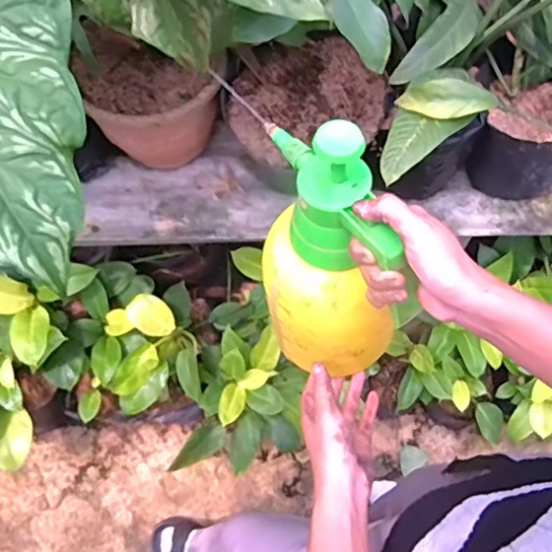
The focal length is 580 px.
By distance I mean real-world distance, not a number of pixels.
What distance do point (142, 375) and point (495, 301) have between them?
864 mm

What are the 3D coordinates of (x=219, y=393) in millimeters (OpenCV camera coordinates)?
(-100, 211, 1079)

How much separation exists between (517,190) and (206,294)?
2.270ft

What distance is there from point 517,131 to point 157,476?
954mm

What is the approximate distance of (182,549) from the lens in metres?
1.153

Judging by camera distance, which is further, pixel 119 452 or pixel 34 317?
pixel 119 452

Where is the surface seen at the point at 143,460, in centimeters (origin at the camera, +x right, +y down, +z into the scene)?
(-26.7, 37.5, 124.7)

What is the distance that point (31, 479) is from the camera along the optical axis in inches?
48.43

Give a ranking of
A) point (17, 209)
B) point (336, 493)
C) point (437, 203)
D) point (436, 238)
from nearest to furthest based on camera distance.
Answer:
point (436, 238), point (17, 209), point (336, 493), point (437, 203)

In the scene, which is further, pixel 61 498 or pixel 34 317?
pixel 61 498

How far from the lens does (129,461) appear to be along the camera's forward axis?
49.12 inches

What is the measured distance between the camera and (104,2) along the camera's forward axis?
433 millimetres

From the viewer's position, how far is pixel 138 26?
439 mm

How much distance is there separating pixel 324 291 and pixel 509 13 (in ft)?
1.775

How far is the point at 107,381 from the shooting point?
3.651 ft

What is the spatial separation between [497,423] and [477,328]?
838 millimetres

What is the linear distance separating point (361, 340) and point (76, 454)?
3.062 feet

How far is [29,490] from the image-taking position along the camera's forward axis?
1220 mm

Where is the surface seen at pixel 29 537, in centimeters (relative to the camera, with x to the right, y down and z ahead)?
(-46.6, 49.5, 119.4)

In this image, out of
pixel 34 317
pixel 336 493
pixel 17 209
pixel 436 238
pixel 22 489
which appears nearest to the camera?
pixel 436 238

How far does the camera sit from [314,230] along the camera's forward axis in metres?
0.432

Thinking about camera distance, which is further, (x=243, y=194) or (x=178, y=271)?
(x=178, y=271)

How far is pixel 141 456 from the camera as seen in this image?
1.249 m
